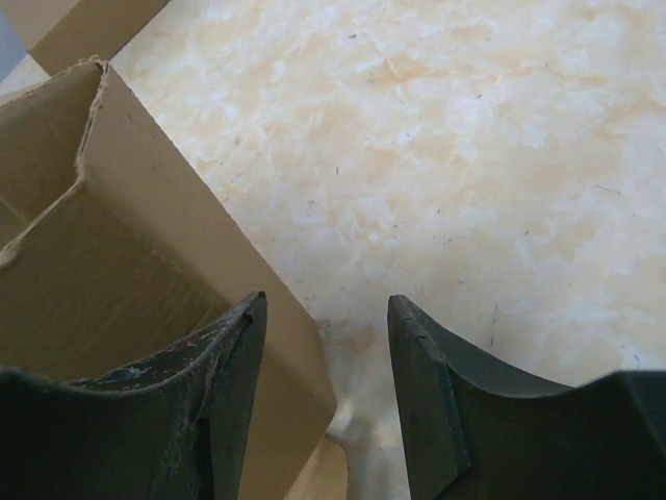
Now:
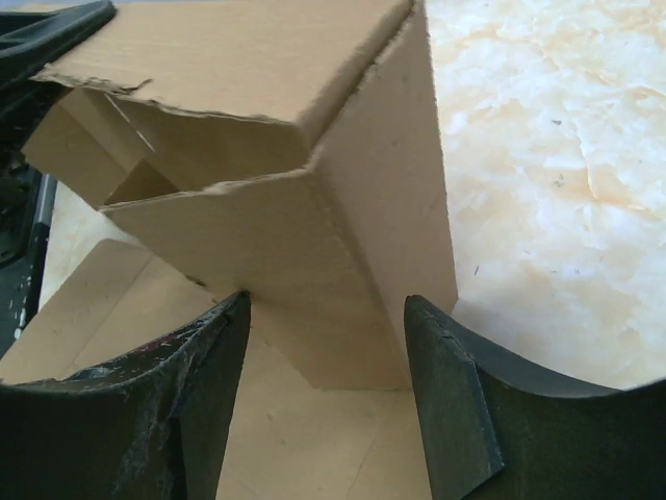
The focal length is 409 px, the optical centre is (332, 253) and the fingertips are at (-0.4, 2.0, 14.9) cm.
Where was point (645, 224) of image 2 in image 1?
[441, 80]
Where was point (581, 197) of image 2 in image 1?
[390, 82]
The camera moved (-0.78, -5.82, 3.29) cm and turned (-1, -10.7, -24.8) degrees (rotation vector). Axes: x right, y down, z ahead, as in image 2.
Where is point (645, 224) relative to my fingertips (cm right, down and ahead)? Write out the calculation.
Match in image 1: (441, 80)
Lens distortion: small
Corrected for the turn = (441, 80) rotated by (1, 10.7, 24.8) degrees = (600, 141)
Parallax in y = 141 - 224 = -83 px
Pixels from centre = 141 - 253 = -112 px
Depth = (focal length * move down - pixels from centre * move ahead) / parallax = (409 * (-5.82) - (-112) * 3.29) / (-83) = (-2380.38 - (-368.48)) / (-83) = -2011.9 / (-83) = 24.2 cm
Right of the camera ≈ 18.8 cm
Down from the camera ≈ -1.7 cm
From the fingertips = (right, down, depth) - fingertips = (18.8, -1.7, 24.2) - (-0.4, 2.0, 14.9) = (19.2, -3.7, 9.3) cm
If I closed now, would that point be between the fingertips? no
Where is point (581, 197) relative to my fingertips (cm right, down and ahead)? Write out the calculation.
Match in image 1: (390, 82)
Lens distortion: small
Corrected for the turn = (390, 82) rotated by (1, 10.7, 24.8) degrees = (544, 123)
Parallax in y = 123 - 197 = -74 px
Pixels from centre = 123 - 253 = -130 px
Depth = (focal length * move down - pixels from centre * move ahead) / parallax = (409 * (-5.82) - (-130) * 3.29) / (-74) = (-2380.38 - (-427.7)) / (-74) = -1952.68 / (-74) = 26.4 cm
Right of the camera ≈ 16.2 cm
Down from the camera ≈ -3.7 cm
From the fingertips = (right, down, depth) - fingertips = (16.2, -3.7, 26.4) - (-0.4, 2.0, 14.9) = (16.6, -5.7, 11.5) cm
If I closed now, would that point be between the fingertips? no
